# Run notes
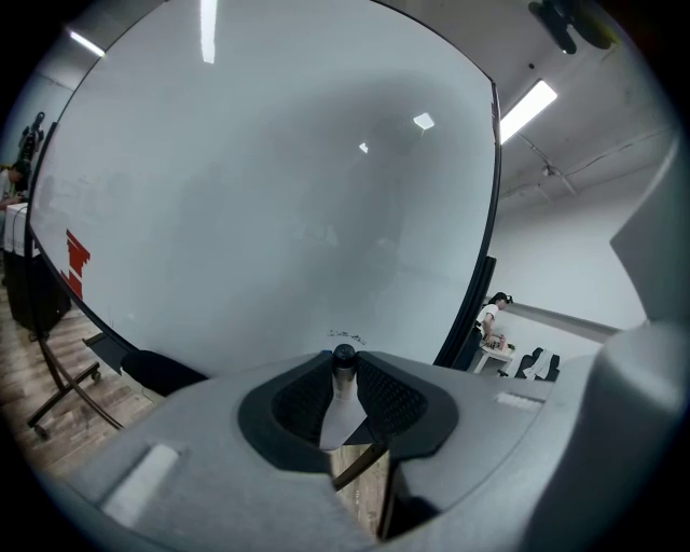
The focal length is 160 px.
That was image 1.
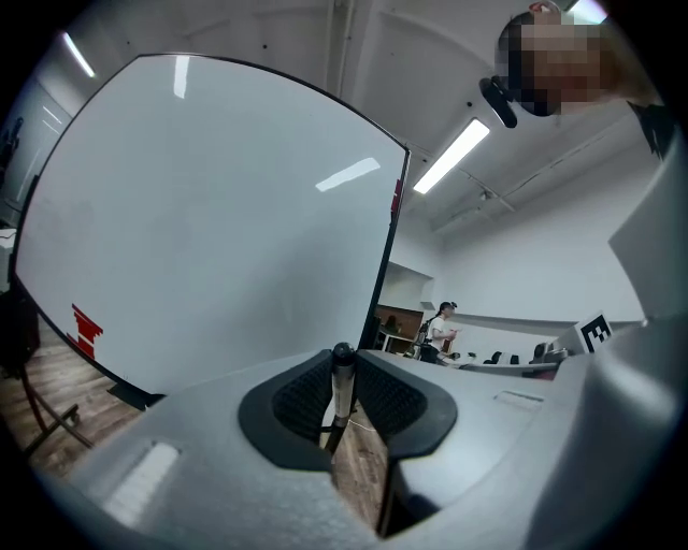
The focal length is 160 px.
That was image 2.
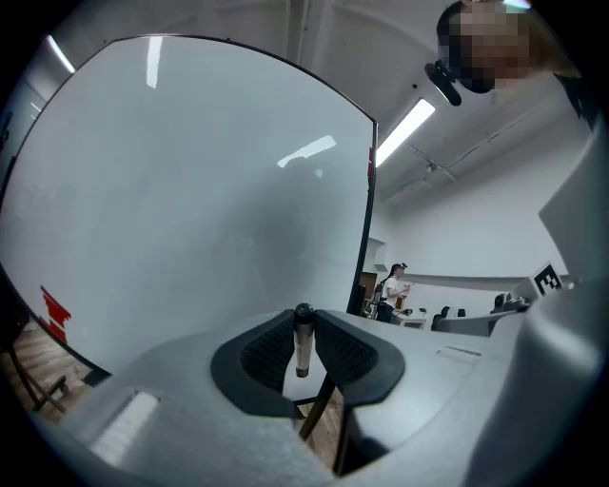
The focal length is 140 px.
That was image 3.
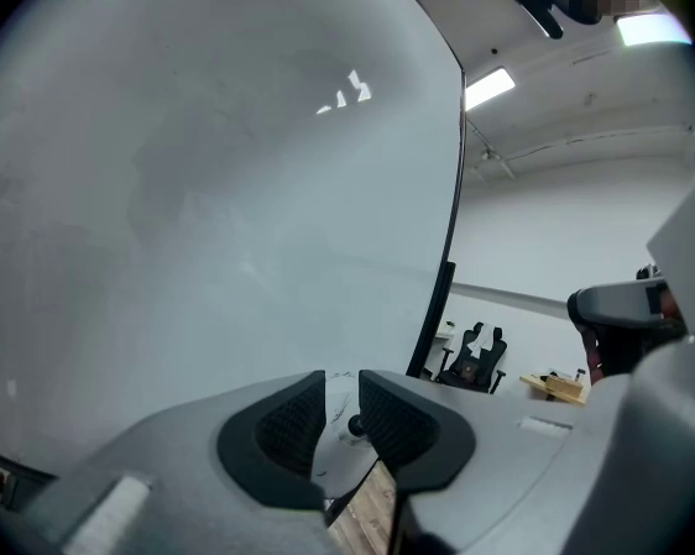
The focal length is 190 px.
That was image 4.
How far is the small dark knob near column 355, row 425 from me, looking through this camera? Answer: 11.7 cm.
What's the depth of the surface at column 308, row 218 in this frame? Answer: 13.6 cm.
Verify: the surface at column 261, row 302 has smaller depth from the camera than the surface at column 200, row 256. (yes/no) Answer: No.
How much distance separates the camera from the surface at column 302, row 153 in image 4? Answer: 12.1 cm.
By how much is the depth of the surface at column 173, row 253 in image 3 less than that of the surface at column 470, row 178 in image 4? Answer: 233.7 cm.
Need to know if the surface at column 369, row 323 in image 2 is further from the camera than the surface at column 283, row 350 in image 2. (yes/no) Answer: Yes.
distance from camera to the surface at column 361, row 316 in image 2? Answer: 38.1 cm.
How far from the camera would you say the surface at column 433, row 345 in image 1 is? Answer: 23.4 cm.
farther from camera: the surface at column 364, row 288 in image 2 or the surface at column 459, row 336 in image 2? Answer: The surface at column 459, row 336 in image 2.
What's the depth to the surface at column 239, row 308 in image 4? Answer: 11.4 cm.
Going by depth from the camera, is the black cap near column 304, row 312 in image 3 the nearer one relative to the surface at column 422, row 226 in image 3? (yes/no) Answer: Yes.
